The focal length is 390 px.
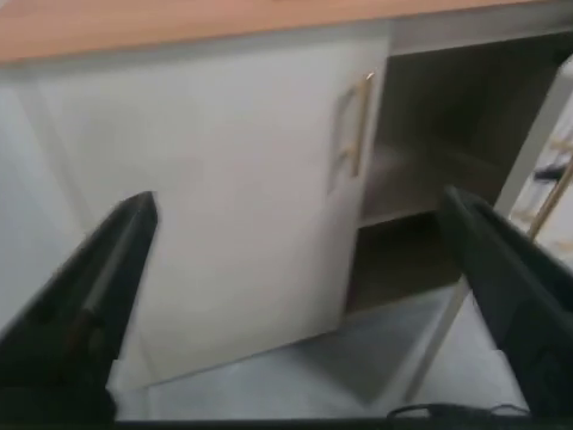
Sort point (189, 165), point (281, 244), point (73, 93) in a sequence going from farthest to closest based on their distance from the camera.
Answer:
point (281, 244) → point (189, 165) → point (73, 93)

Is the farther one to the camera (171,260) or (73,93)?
(171,260)

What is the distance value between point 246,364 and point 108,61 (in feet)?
2.486

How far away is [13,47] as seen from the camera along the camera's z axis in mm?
301

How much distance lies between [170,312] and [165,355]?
13.3cm

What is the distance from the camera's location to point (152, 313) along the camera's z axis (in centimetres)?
63.0

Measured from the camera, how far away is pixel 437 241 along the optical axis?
1.026 metres

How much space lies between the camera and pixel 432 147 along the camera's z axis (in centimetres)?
89.8

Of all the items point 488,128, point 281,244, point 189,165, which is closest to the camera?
point 189,165

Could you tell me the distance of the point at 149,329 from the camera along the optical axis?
652 mm

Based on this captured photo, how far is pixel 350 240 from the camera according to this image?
68.9 centimetres

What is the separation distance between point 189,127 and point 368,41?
0.222 metres

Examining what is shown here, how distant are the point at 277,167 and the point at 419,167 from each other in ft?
1.390

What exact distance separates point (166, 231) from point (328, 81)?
289 millimetres

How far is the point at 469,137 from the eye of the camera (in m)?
0.888

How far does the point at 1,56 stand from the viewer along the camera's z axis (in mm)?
302

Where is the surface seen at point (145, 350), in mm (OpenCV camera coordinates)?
(-257, 246, 688)

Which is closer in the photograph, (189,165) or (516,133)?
(189,165)

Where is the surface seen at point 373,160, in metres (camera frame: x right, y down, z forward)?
(0.185, -0.117, 0.843)

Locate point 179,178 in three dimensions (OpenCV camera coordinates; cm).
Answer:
(-13.4, -4.6, 48.2)

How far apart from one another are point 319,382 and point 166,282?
18.91 inches

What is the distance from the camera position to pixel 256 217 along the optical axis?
1.895 feet

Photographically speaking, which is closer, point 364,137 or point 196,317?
point 364,137
